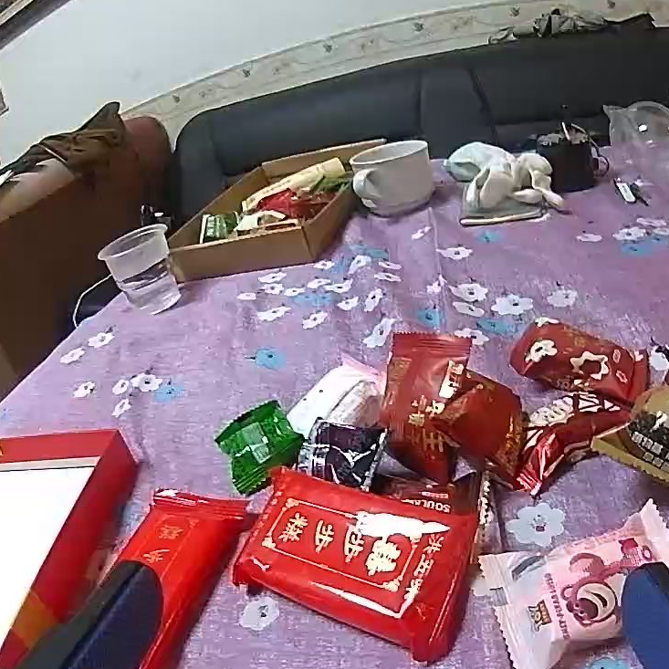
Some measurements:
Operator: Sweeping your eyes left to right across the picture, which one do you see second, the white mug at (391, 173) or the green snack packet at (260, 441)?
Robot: The white mug.
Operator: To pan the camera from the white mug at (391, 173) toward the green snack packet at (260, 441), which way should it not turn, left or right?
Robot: Right.
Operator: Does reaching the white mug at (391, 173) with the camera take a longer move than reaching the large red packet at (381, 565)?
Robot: Yes.
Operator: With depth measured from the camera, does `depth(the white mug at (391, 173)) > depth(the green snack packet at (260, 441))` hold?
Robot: Yes.
